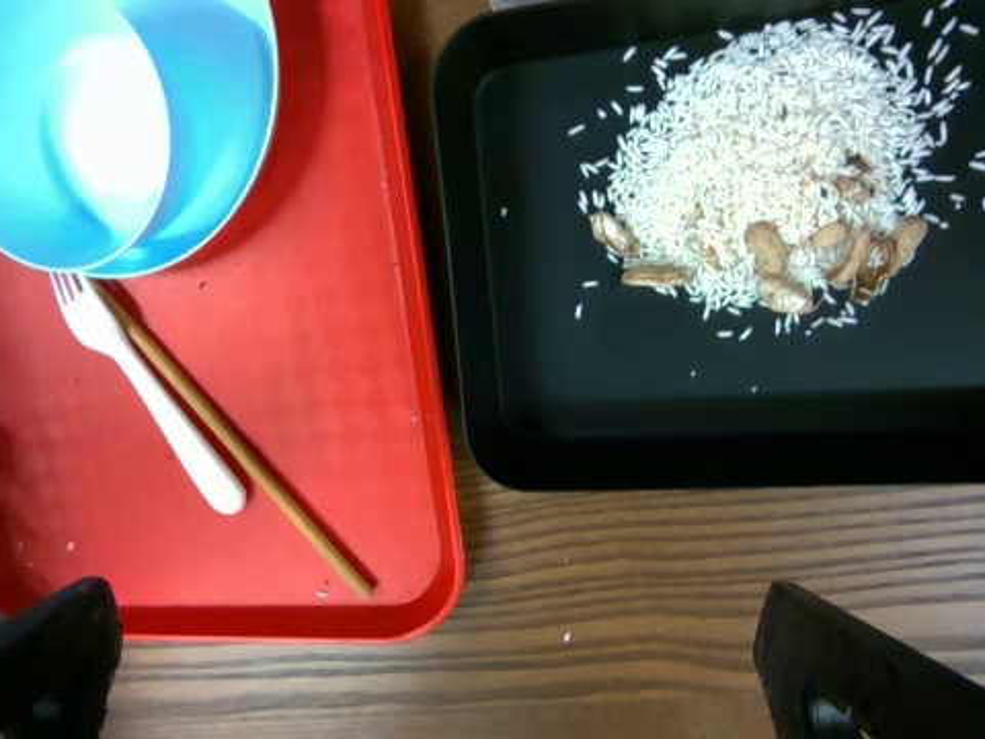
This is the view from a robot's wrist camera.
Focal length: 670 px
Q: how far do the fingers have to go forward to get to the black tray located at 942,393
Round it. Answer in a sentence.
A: Depth-wise, along the approach, the black tray located at 942,393 lies in front of the fingers by 7 inches.
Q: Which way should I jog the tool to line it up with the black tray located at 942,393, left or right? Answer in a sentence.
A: Measured against the claw, the black tray located at 942,393 lies right.
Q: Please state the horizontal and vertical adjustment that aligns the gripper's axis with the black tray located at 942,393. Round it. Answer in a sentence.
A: Move the gripper 8 inches to the right and 2 inches down.
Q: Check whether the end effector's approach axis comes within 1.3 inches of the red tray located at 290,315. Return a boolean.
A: False
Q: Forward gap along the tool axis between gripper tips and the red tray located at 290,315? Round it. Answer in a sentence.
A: Ignoring sideways offset, the red tray located at 290,315 is ahead of the fingertips along the approach axis by 9 inches.
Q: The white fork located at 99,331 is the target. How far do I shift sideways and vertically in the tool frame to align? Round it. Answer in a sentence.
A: It's 7 inches to the left and 2 inches down in the gripper's frame.
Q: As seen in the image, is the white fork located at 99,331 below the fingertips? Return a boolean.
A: False.
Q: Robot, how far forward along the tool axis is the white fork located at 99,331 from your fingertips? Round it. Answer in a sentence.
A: Measured along the approach axis, the fingertips are short of the white fork located at 99,331 by 9 inches.
